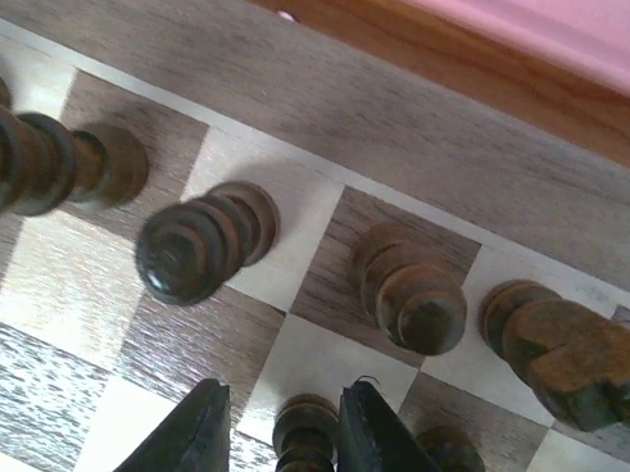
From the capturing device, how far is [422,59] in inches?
4.88

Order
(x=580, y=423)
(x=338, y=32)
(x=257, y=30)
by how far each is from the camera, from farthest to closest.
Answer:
(x=338, y=32) > (x=257, y=30) > (x=580, y=423)

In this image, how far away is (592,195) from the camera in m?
0.104

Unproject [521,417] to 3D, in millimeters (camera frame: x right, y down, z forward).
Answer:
(44, 39, 110)

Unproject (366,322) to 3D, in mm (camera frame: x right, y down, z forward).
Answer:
(11, 18, 108)

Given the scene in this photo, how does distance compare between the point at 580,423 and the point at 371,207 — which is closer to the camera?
the point at 580,423

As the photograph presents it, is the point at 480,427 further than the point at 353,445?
Yes

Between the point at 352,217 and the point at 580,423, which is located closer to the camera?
the point at 580,423

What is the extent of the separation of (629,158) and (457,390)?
7.2 cm

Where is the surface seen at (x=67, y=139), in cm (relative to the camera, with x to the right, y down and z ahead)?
(-3.7, -1.5, 7.3)

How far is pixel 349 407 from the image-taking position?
0.083 m

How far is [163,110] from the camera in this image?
0.337 feet

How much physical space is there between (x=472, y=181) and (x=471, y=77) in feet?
0.115

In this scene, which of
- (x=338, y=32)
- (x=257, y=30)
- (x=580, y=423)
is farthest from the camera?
(x=338, y=32)

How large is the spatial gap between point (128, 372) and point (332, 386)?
0.046 meters

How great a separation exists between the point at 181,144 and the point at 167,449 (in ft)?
0.205

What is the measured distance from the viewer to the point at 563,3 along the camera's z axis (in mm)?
119

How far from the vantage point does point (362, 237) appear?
0.343 ft

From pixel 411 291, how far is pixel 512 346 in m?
0.033

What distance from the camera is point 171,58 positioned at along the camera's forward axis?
0.101 meters

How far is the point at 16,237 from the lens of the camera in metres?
0.107

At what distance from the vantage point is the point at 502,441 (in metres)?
0.111
